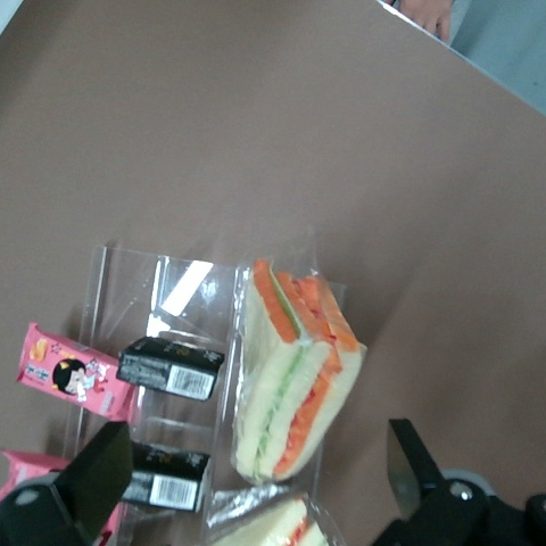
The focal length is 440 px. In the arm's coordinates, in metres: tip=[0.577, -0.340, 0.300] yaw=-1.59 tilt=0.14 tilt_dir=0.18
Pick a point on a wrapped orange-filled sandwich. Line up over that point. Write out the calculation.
Wrapped orange-filled sandwich: pixel (295, 380)
Where the gripper would land: (276, 378)
Gap right in the picture ≈ 0.010 m
Gap up in the picture ≈ -0.002 m
Picture right, in the arm's axes = (cos(yaw), sin(yaw)) = (cos(-1.59), sin(-1.59)) = (-0.019, -1.000)
Picture up, in the arm's axes = (-sin(yaw), cos(yaw)) = (1.000, -0.019)
Move = gap right * picture right + gap up * picture up = 0.010 * (-0.019, -1.000) + (-0.002) * (1.000, -0.019) = (-0.002, -0.010) m
New position = tip + move = (0.577, -0.340) + (-0.002, -0.010) = (0.575, -0.350) m
Length of the move = sqrt((-0.002)^2 + (-0.010)^2) = 0.010 m
Lined up before moving (within 0.02 m)? 0.010 < 0.02, so yes
